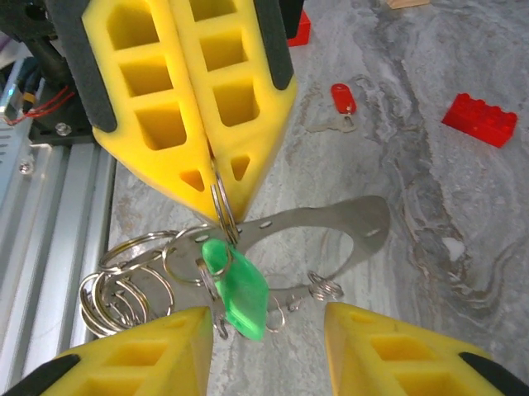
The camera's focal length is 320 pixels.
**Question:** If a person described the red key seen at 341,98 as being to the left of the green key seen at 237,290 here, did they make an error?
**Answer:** Yes

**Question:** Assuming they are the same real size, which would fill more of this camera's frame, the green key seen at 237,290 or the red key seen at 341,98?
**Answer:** The green key

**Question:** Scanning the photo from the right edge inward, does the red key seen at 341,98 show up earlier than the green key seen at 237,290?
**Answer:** Yes

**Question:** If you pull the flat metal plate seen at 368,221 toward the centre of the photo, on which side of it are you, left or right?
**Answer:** Left

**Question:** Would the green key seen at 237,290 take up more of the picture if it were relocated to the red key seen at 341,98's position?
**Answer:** No

